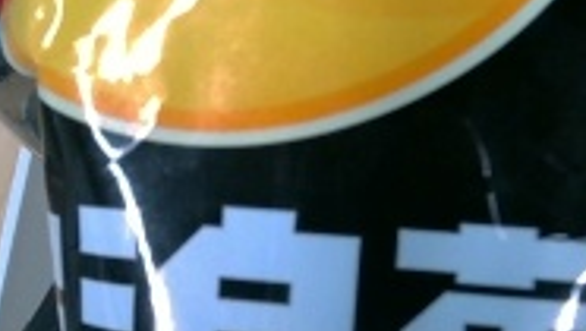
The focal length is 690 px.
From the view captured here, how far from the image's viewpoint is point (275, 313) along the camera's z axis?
60 millimetres

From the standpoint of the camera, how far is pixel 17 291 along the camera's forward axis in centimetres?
20.7

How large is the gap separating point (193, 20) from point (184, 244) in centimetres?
1.9

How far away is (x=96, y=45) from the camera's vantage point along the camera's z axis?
0.199 feet

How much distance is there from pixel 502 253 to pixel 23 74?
0.046 m

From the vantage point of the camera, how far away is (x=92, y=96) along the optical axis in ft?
0.200

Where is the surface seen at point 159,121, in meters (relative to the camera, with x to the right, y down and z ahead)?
(-0.012, -0.004, 0.060)

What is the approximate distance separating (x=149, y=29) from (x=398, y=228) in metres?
0.028

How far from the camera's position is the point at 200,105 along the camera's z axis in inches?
2.36

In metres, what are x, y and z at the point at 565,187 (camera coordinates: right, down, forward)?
(0.022, 0.002, 0.059)

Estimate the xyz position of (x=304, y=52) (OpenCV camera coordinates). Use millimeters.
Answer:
(1, -9, 59)

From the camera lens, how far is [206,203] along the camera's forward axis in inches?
2.37

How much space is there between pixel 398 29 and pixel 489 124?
1.1cm

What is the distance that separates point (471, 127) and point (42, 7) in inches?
1.53

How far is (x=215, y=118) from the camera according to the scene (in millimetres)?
60

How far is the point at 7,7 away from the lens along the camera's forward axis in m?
0.063

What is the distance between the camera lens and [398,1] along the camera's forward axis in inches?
2.30
